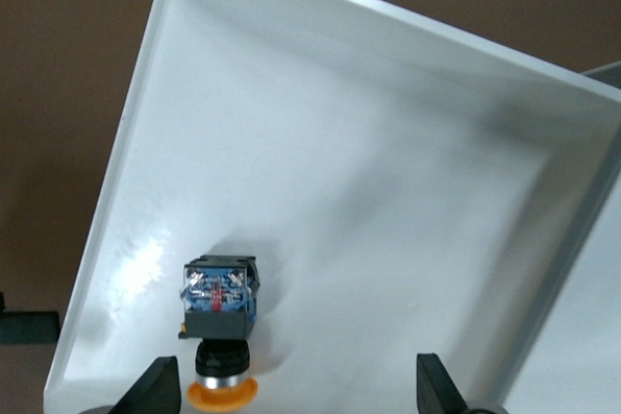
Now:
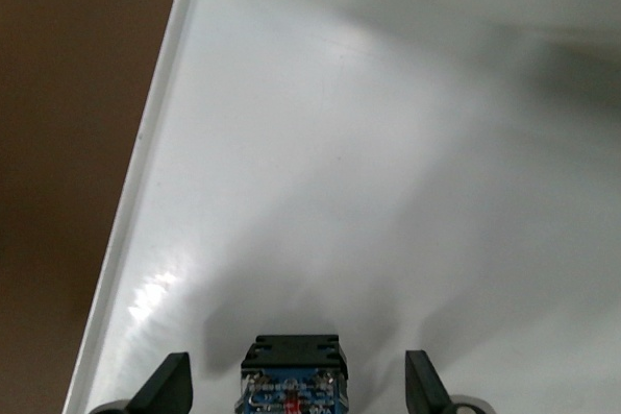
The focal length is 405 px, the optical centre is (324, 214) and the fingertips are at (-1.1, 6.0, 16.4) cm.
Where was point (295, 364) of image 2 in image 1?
[217, 266]
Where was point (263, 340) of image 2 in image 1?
[205, 257]
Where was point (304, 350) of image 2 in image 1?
[228, 261]
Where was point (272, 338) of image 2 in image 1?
[210, 254]
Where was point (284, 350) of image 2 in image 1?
[216, 261]
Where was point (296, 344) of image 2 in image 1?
[225, 258]
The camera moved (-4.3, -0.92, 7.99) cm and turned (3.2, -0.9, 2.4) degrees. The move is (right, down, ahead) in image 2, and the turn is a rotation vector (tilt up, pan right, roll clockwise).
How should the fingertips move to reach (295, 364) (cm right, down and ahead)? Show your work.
In image 1: (217, 266)
Lens distortion: small
Without the rotation = (217, 266) rotated by (-3.2, 0.9, -2.4) degrees = (226, 293)
Shift in y = 293 - 364 = -71 px
Pixels from centre = 293 - 214 = 79 px
Depth = (focal length * move down - pixels from centre * move ahead) / shift = (405 * (-0.92) - 79 * 7.99) / (-71) = (-372.6 - 631.21) / (-71) = -1003.81 / (-71) = 14.1 cm
Right of the camera = (x - centre x) * depth / focal length = (295 - 324) * 14.1 / 405 = -1.0 cm
Down from the camera = (y - centre y) * depth / focal length = (364 - 214) * 14.1 / 405 = 5.2 cm
From the fingertips = (right, down, depth) - fingertips = (-1.0, 5.2, 14.1) - (-1.1, 6.0, 16.4) = (0.1, -0.8, -2.3) cm
Between the fingers? yes
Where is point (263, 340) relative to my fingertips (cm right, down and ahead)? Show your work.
In image 1: (205, 257)
Lens distortion: small
Without the rotation = (205, 257) rotated by (-3.2, 0.9, -2.4) degrees = (213, 285)
Shift in y = 285 - 340 = -55 px
Pixels from centre = 285 - 214 = 71 px
Depth = (focal length * move down - pixels from centre * move ahead) / shift = (405 * (-0.92) - 71 * 7.99) / (-55) = (-372.6 - 567.29) / (-55) = -939.89 / (-55) = 17.1 cm
Right of the camera = (x - centre x) * depth / focal length = (263 - 324) * 17.1 / 405 = -2.6 cm
Down from the camera = (y - centre y) * depth / focal length = (340 - 214) * 17.1 / 405 = 5.3 cm
From the fingertips = (right, down, depth) - fingertips = (-2.6, 5.3, 17.1) - (-1.1, 6.0, 16.4) = (-1.5, -0.7, 0.7) cm
Between the fingers? maybe
